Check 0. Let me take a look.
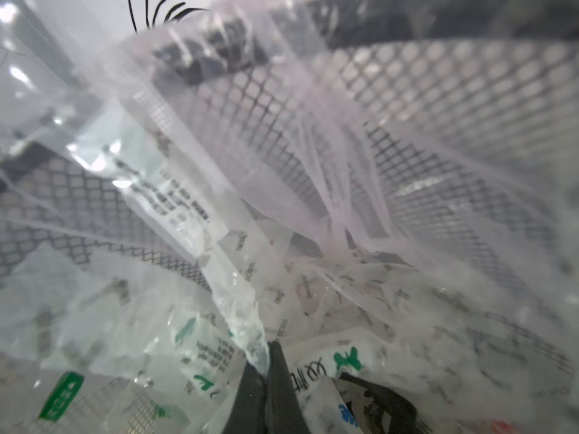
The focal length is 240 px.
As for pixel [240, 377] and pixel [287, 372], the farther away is pixel [240, 377].
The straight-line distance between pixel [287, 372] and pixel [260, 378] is 0.01 m.
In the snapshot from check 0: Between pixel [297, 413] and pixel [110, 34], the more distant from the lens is pixel [110, 34].
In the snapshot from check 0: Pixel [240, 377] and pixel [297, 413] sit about 0.08 m from each other.
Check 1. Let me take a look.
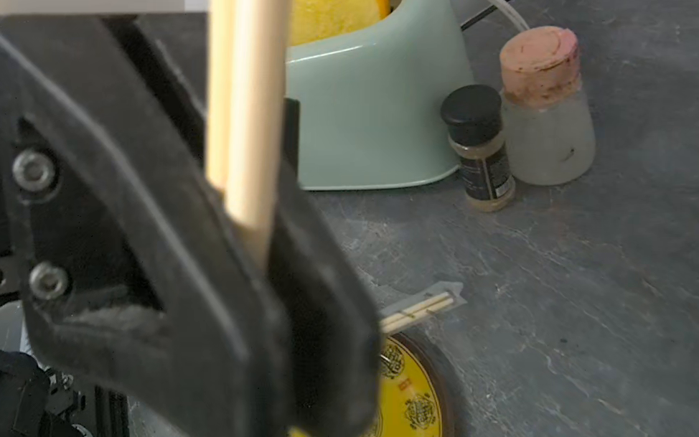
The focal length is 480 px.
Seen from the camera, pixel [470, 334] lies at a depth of 0.41 m.
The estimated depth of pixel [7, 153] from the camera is 0.07 m.
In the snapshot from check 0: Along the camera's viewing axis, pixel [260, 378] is 0.07 m out.
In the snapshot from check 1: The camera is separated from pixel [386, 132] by 0.44 m.
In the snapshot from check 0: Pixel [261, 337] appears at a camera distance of 0.09 m.
